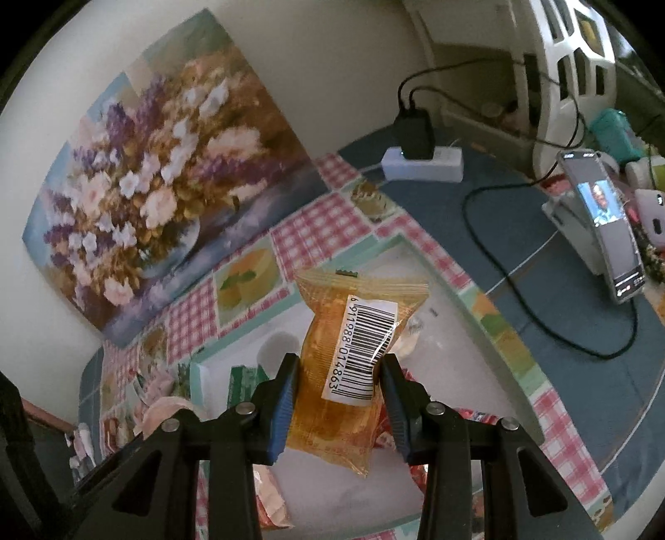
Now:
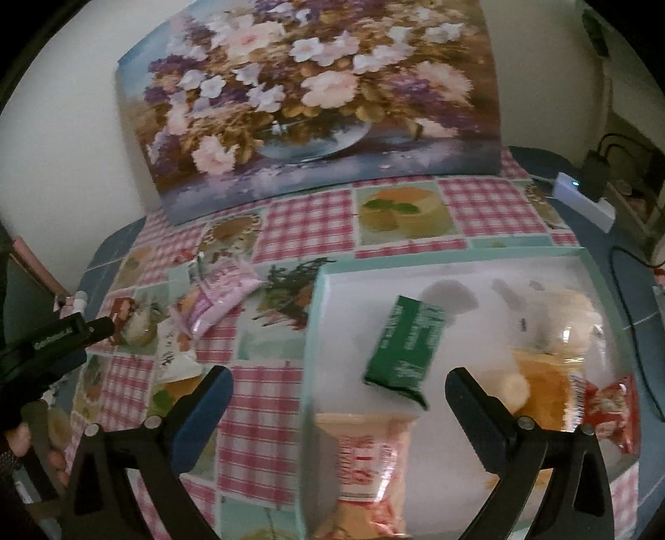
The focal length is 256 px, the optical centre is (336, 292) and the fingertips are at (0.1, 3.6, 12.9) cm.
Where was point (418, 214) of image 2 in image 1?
[254, 278]
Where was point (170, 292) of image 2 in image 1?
[130, 406]
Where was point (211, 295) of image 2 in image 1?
[147, 402]
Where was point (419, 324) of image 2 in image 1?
[244, 386]
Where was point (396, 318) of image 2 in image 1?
[231, 387]
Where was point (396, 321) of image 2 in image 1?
[232, 389]
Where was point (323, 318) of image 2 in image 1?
[204, 401]
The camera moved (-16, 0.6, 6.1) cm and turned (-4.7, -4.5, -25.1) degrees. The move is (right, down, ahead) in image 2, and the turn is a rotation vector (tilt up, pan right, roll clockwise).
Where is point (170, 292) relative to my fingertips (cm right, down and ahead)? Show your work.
Match in image 1: (130, 406)
Lens distortion: too large to triangulate
Estimated depth ≈ 27.0 cm
Right of the camera ≈ -20.7 cm
Down from the camera ≈ -0.1 cm
From the fingertips = (right, down, depth) - fingertips = (-20.7, -0.1, 27.0) - (0.1, 3.6, 12.9) = (-20.8, -3.7, 14.1) cm
Between the fingers? no
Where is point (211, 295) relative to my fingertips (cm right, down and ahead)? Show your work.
Match in image 1: (147, 402)
Lens distortion: too large to triangulate
Estimated depth ≈ 23.3 cm
Right of the camera ≈ -12.5 cm
Down from the camera ≈ 0.2 cm
From the fingertips = (right, down, depth) - fingertips = (-12.5, 0.2, 23.3) - (0.1, 3.6, 12.9) = (-12.6, -3.4, 10.4) cm
Between the fingers? no
